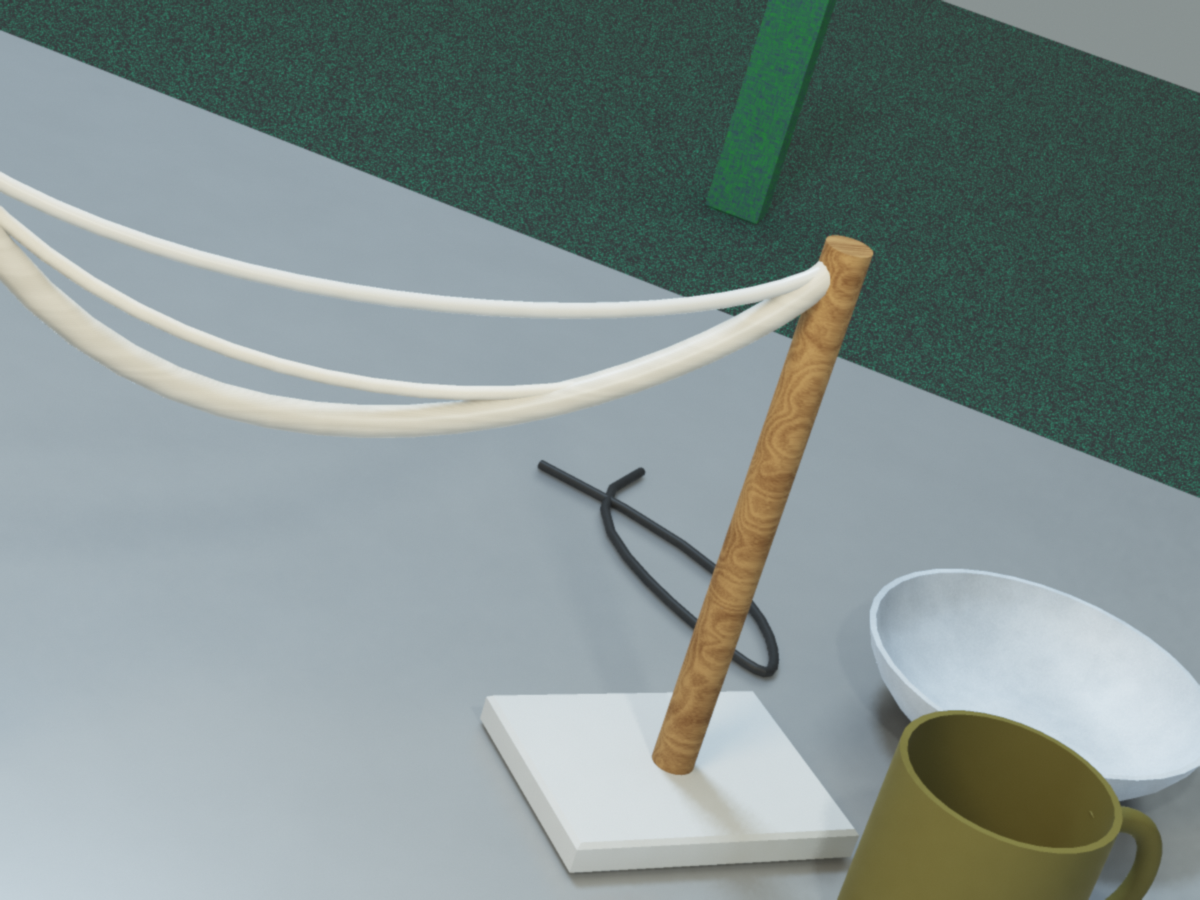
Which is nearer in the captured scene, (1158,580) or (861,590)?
(861,590)

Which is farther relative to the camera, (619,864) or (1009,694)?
(1009,694)

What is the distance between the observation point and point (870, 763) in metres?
1.040

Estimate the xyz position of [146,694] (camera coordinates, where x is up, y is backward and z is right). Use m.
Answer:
(-0.097, -0.941, -0.181)

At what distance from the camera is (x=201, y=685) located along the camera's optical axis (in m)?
0.956

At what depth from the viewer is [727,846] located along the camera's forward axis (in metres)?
0.937

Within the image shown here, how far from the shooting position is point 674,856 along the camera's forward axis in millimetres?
928

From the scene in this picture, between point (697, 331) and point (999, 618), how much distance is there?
0.340 m

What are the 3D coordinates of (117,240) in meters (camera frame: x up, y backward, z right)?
(0.066, -0.749, -0.153)

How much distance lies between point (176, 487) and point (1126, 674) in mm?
456

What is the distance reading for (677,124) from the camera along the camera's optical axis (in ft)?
13.825

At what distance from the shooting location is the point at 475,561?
1.103 m

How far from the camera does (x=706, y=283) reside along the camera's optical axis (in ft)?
11.755

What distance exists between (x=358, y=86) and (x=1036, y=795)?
3155mm

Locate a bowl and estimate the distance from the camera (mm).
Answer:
[1040,671], 1135 mm

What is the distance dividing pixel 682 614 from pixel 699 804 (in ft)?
0.551

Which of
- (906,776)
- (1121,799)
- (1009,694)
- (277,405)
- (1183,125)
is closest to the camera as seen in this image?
(277,405)

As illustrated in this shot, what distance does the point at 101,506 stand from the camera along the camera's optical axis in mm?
1057
